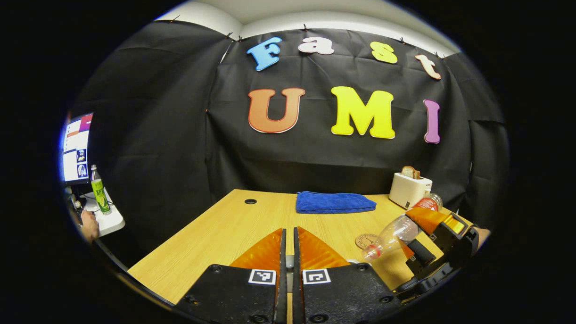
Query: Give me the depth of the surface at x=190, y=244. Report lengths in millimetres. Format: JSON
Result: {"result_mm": 272}
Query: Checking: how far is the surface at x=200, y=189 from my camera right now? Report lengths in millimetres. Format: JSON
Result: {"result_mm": 729}
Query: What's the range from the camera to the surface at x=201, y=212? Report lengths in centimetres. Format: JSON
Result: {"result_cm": 72.7}
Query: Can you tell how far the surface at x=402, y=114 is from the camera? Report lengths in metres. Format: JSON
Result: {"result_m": 0.592}
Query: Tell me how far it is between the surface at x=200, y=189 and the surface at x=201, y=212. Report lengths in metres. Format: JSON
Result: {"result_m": 0.154}
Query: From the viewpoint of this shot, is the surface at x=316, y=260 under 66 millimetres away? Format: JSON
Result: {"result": false}
